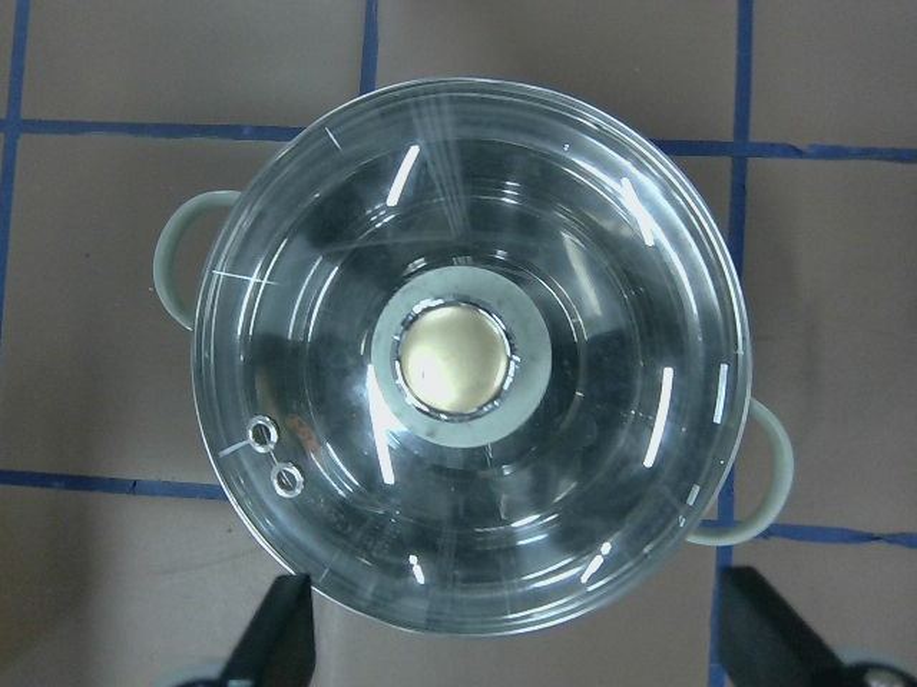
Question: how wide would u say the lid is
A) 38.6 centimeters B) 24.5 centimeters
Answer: B

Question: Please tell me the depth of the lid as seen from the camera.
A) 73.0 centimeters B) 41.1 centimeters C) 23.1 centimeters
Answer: C

